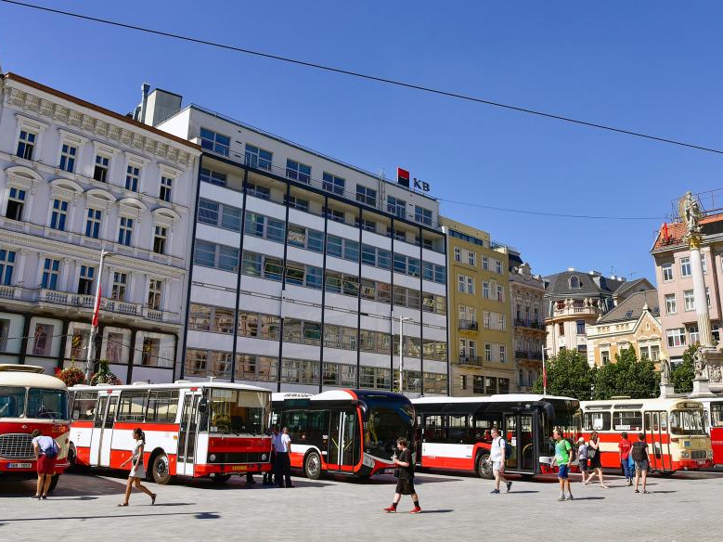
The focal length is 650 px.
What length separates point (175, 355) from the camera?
39001 millimetres

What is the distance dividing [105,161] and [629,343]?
177 feet

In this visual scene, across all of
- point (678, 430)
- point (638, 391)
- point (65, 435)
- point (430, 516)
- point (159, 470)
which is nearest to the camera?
point (430, 516)

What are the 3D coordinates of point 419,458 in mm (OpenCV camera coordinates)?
(2483, 8078, 27736)

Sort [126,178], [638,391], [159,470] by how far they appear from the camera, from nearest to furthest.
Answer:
[159,470]
[126,178]
[638,391]

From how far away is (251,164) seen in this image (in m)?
46.9

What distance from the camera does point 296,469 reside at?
25999mm

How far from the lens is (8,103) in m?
34.7

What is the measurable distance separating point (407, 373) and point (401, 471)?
128 feet

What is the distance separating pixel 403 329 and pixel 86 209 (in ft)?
87.0

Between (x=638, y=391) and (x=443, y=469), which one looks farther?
(x=638, y=391)

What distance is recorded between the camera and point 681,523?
12440 millimetres

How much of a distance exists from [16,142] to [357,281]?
82.8ft

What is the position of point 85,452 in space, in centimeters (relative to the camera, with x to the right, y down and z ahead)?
(-956, 630, 2287)

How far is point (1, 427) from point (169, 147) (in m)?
28.1

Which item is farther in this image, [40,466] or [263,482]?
[263,482]

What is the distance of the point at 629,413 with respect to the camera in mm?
28406

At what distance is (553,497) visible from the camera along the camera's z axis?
1836 centimetres

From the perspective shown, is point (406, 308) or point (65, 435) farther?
point (406, 308)

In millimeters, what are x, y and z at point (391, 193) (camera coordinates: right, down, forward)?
(2670, -6915, 57658)

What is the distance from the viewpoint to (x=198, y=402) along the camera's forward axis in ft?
62.1

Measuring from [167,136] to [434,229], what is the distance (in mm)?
26145

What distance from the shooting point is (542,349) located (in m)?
64.1
